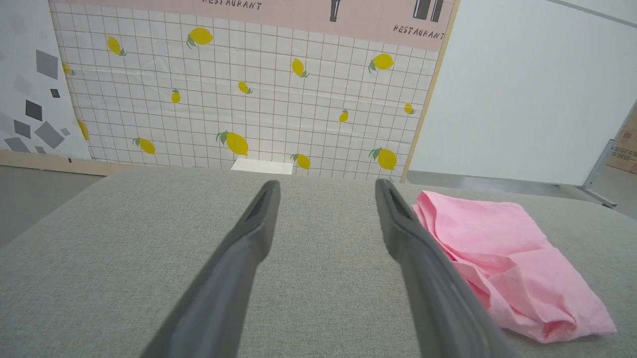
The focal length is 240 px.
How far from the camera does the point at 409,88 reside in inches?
34.40

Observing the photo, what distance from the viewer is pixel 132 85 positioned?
0.84 metres

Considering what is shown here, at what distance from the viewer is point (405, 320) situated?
0.22 meters

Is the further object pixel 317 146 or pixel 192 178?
pixel 317 146

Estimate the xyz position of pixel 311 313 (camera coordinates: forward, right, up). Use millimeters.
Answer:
(219, -4, -130)

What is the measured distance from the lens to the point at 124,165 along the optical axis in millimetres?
972

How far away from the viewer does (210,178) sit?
423 millimetres

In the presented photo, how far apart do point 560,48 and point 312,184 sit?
1271mm

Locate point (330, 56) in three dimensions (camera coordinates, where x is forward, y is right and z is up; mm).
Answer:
(820, 49, 379)

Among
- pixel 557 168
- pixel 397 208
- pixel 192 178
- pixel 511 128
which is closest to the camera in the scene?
pixel 397 208

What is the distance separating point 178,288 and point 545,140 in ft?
5.22

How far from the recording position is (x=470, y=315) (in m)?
0.06

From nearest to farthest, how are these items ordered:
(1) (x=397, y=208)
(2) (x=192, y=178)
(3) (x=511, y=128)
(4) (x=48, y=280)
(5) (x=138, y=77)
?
(1) (x=397, y=208), (4) (x=48, y=280), (2) (x=192, y=178), (5) (x=138, y=77), (3) (x=511, y=128)

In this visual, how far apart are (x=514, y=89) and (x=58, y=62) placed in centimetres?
175.6

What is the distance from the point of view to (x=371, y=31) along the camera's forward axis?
78.9 centimetres

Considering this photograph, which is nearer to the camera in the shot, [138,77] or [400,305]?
[400,305]

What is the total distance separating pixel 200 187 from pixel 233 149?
59.6cm

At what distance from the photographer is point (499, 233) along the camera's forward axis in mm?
284

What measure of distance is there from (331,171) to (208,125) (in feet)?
1.65

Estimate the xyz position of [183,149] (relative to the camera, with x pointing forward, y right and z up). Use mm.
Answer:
(958, -520, 78)

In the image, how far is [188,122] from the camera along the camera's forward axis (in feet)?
2.97

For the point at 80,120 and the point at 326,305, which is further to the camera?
the point at 80,120

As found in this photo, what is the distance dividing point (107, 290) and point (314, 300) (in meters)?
0.19
